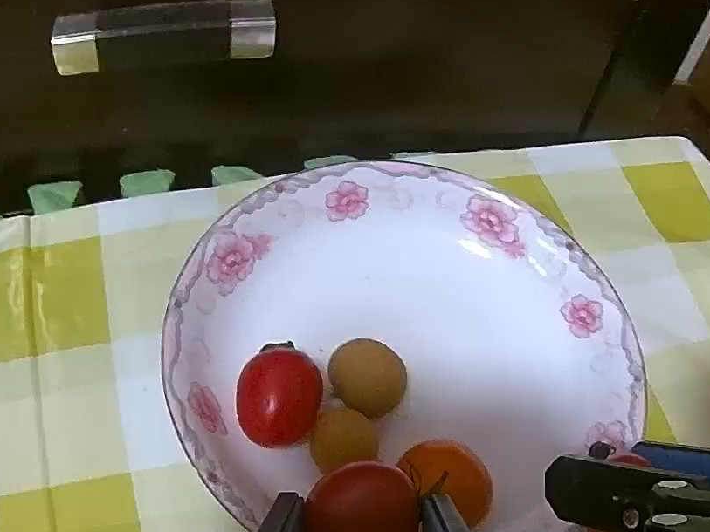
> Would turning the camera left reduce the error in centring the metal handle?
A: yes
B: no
A
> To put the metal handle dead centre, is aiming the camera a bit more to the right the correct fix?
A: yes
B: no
B
